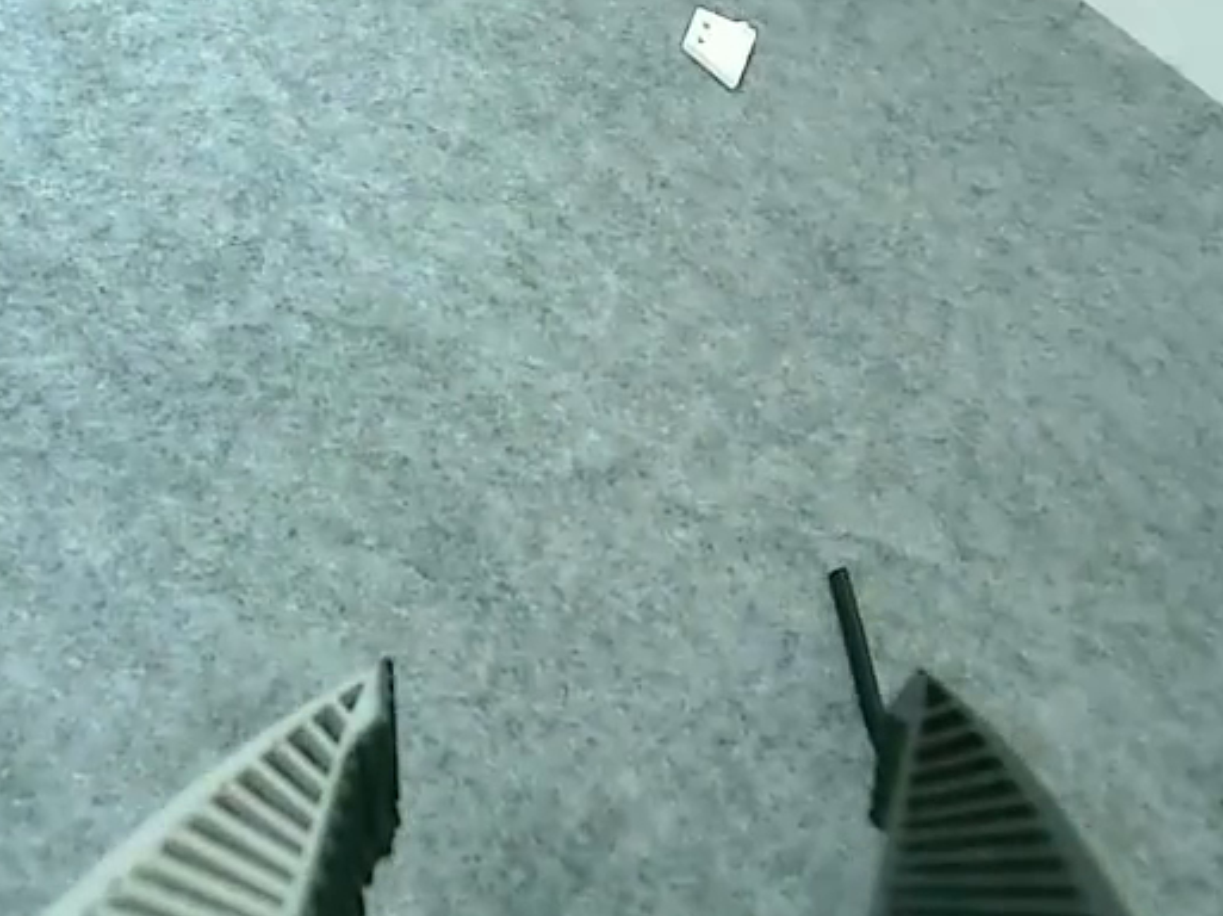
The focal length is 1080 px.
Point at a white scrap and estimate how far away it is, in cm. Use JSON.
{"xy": [718, 46], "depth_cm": 24.2}
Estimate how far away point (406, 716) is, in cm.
16.9
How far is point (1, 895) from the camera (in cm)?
14.3
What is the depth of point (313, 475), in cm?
18.1
